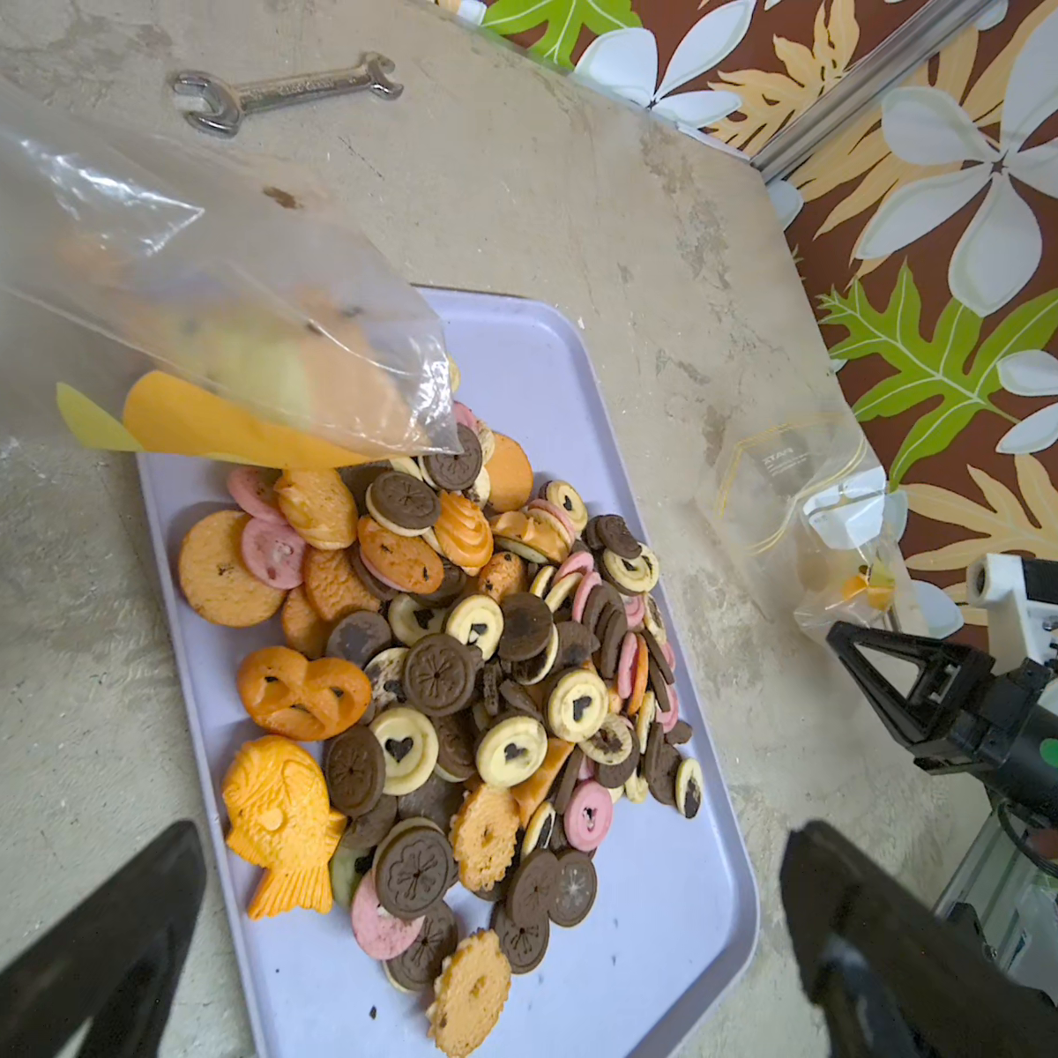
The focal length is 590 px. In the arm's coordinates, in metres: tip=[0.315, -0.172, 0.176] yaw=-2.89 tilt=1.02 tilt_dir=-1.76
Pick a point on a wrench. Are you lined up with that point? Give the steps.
Wrench: at (285, 93)
Going straight down, the gripper lands at: (256, 828)
Error right in the image ≈ -0.037 m, after correcting for the viewing angle (in raw pixels, the point is right of the landing spot)
Error up in the image ≈ 0.337 m
Image right, in the arm's axes = (cos(yaw), sin(yaw)) = (cos(-2.89), sin(-2.89)) = (-0.969, -0.249)
Image up, in the arm's axes = (-sin(yaw), cos(yaw)) = (0.249, -0.969)
Move = error right × image right + error up × image up = -0.037 × (-0.969, -0.249) + 0.337 × (0.249, -0.969) = (0.120, -0.317) m
Goal = tip + move = (0.315, -0.172) + (0.120, -0.317) = (0.435, -0.489) m
Length of the move = √(0.120² + (-0.317)²) = 0.339 m
Lined up (within 0.02 m)? 0.339 ≥ 0.02, so no
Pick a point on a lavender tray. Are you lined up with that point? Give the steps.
Lavender tray: at (666, 917)
Going straight down, the gripper lands at: (256, 828)
Error right in the image ≈ 0.224 m
Error up in the image ≈ -0.046 m
Image right, in the arm's axes = (cos(yaw), sin(yaw)) = (cos(-2.89), sin(-2.89)) = (-0.969, -0.249)
Image up, in the arm's axes = (-sin(yaw), cos(yaw)) = (0.249, -0.969)
Move = error right × image right + error up × image up = 0.224 × (-0.969, -0.249) + (-0.046) × (0.249, -0.969) = (-0.229, -0.011) m
Goal = tip + move = (0.315, -0.172) + (-0.229, -0.011) = (0.086, -0.183) m
Length of the move = √((-0.229)² + (-0.011)²) = 0.229 m
Lined up (within 0.02 m)? 0.229 ≥ 0.02, so no
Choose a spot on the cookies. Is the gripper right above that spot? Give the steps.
Cookies: at (456, 687)
Going straight down, the gripper lands at: (256, 828)
Error right in the image ≈ 0.063 m
Error up in the image ≈ 0.047 m
Image right, in the arm's axes = (cos(yaw), sin(yaw)) = (cos(-2.89), sin(-2.89)) = (-0.969, -0.249)
Image up, in the arm's axes = (-sin(yaw), cos(yaw)) = (0.249, -0.969)
Move = error right × image right + error up × image up = 0.063 × (-0.969, -0.249) + 0.047 × (0.249, -0.969) = (-0.049, -0.061) m
Goal = tip + move = (0.315, -0.172) + (-0.049, -0.061) = (0.266, -0.233) m
Length of the move = √((-0.049)² + (-0.061)²) = 0.078 m
Lined up (within 0.02 m)? 0.078 ≥ 0.02, so no
